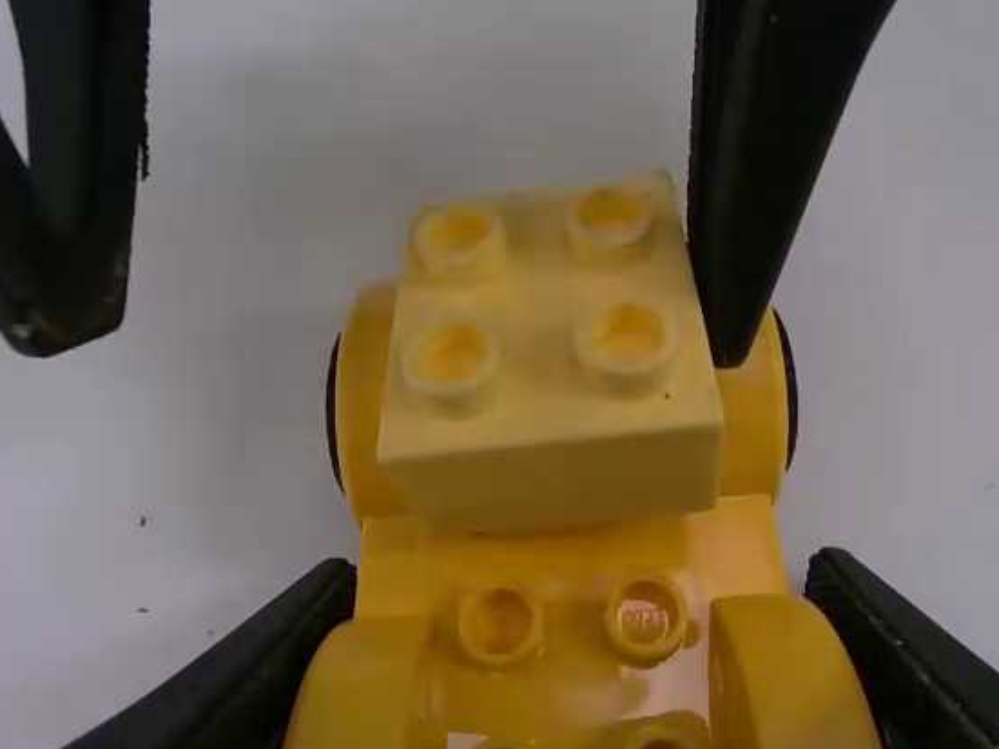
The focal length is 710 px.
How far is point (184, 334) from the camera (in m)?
0.125
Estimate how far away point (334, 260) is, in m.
0.134
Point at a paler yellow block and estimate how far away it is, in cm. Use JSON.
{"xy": [550, 343], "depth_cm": 7.0}
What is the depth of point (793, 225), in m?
0.066
